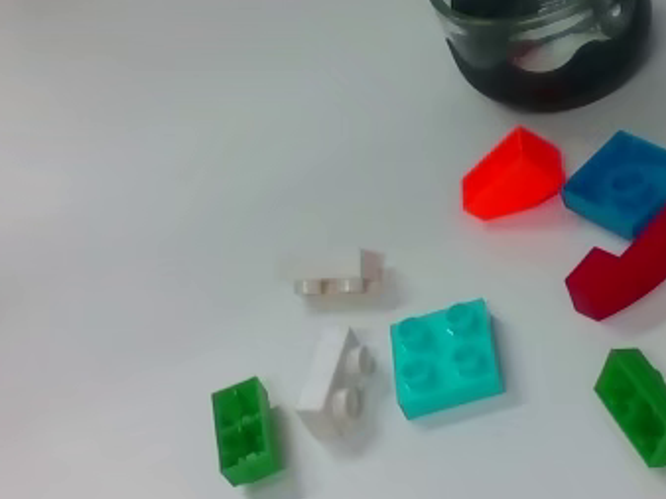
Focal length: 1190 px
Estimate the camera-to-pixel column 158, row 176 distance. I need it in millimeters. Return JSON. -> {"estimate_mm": 499}
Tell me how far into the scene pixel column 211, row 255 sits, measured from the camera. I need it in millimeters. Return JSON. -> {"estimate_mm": 454}
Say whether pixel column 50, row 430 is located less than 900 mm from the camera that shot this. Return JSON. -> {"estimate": true}
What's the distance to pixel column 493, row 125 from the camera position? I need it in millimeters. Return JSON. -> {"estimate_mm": 441}
